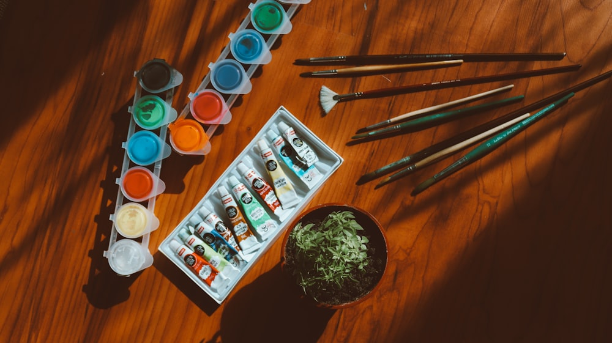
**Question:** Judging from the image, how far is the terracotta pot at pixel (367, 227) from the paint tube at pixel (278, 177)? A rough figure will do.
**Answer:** 8 centimeters.

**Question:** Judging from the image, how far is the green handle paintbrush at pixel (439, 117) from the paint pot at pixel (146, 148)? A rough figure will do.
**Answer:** 23 centimeters.

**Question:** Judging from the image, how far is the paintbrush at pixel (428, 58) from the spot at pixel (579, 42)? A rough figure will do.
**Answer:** 12 centimeters.

